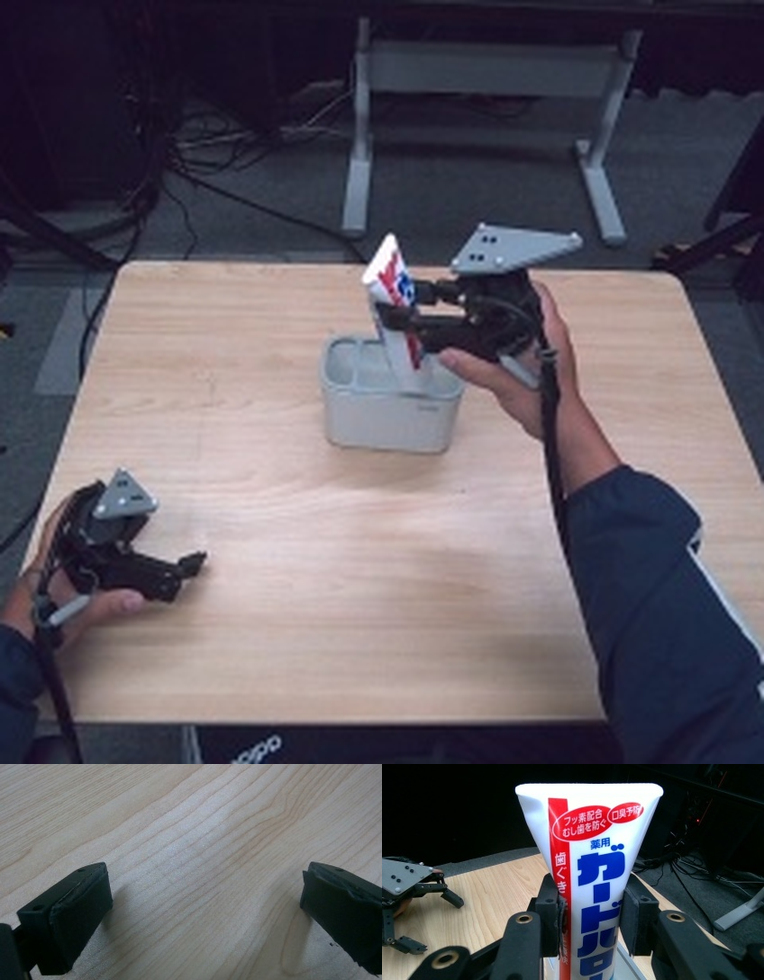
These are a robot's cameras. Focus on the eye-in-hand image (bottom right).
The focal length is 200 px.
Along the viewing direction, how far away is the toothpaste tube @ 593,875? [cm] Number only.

7.9

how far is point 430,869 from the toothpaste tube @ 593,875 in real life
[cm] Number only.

30.6

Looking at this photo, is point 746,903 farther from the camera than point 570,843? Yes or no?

Yes

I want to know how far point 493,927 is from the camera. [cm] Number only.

34.8

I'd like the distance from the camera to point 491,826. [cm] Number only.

107.8

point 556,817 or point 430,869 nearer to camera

point 556,817

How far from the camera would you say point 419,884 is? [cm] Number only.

32.3

